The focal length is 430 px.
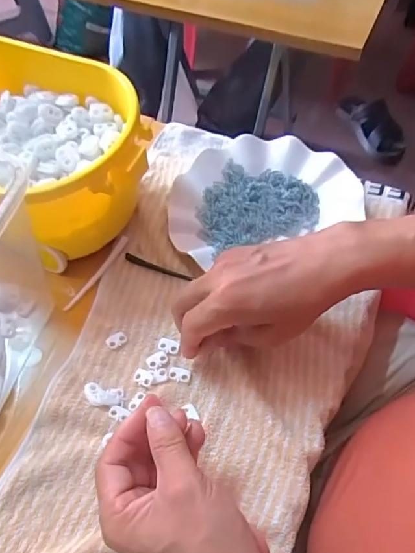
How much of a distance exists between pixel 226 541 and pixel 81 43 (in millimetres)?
1675

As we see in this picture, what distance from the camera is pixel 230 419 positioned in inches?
13.03

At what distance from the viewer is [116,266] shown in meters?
0.427

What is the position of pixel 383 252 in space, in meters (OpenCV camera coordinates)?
(0.124, -0.010, 0.321)

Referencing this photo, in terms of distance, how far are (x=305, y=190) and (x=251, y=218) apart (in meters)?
0.066

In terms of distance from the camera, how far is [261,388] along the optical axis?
0.337 m

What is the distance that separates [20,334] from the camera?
37.1 cm

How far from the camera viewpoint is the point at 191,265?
405 mm

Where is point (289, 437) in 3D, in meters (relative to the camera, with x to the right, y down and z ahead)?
(0.064, 0.127, 0.312)

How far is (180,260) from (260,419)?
166 mm

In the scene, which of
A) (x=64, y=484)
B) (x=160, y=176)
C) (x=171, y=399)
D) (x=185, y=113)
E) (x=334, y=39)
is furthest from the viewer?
(x=185, y=113)

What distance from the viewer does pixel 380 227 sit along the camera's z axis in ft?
1.093

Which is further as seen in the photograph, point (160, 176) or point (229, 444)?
point (160, 176)

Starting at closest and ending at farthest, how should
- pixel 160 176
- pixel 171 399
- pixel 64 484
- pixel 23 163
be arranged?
pixel 64 484, pixel 171 399, pixel 23 163, pixel 160 176

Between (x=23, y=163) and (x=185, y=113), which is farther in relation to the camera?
(x=185, y=113)

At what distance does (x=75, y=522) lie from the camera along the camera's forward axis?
281mm

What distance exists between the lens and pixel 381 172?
4.267 feet

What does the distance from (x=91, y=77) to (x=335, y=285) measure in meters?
0.293

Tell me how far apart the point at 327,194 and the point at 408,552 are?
1.116ft

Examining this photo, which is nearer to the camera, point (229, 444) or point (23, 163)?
point (229, 444)

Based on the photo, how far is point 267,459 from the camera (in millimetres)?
311

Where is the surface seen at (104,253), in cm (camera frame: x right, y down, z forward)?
(-10.2, -1.5, 43.6)

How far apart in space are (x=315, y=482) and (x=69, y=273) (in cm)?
30.4
